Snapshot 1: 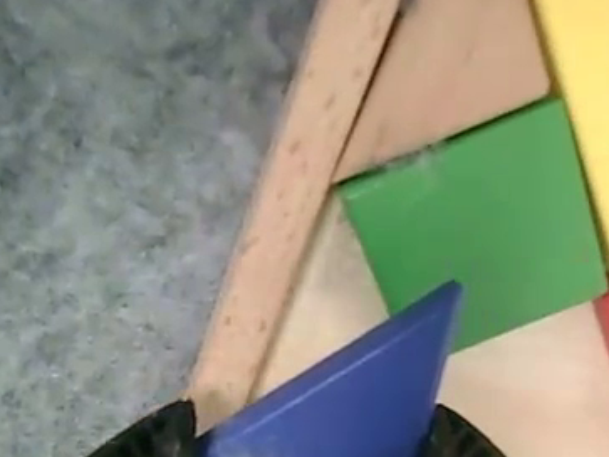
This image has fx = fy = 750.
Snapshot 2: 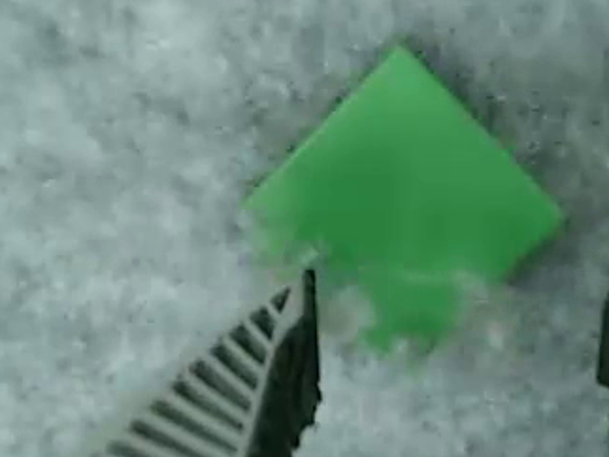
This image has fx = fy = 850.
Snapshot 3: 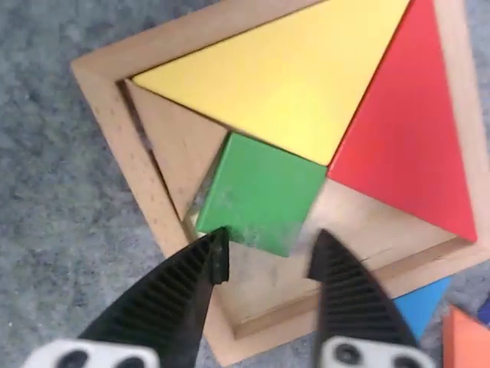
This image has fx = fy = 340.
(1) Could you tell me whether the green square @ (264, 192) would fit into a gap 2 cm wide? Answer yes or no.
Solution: No.
